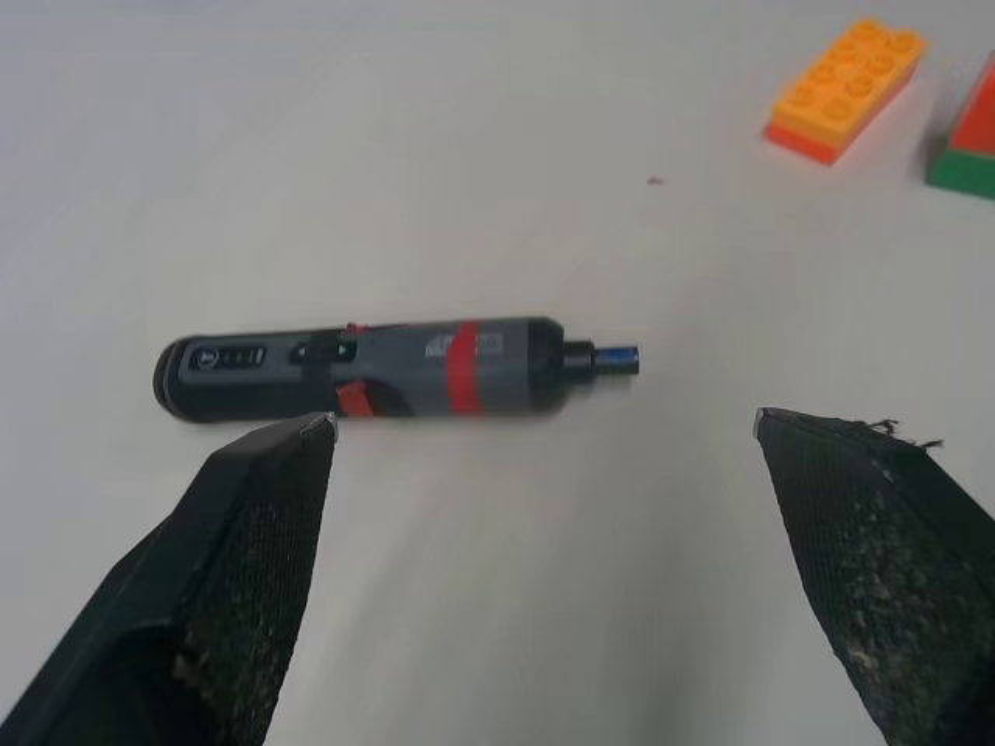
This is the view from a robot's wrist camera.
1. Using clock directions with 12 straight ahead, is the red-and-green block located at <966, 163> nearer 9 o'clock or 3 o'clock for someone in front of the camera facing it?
9 o'clock
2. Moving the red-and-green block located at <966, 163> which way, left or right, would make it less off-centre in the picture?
left
